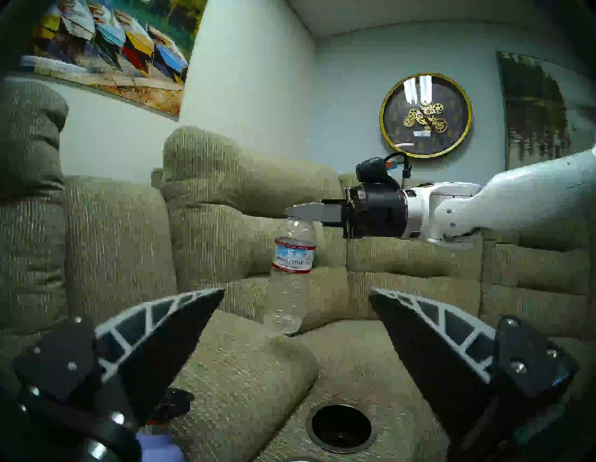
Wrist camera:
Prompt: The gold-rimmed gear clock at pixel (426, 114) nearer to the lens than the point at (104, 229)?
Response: No

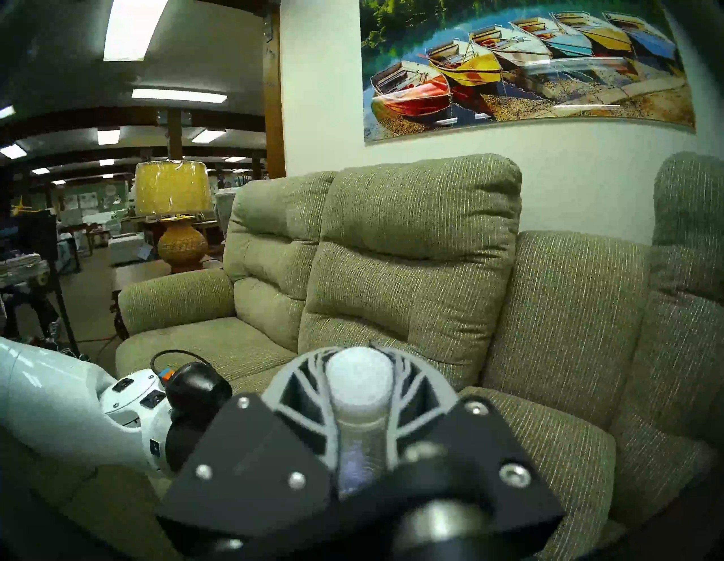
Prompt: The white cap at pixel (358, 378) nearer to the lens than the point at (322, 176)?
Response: Yes

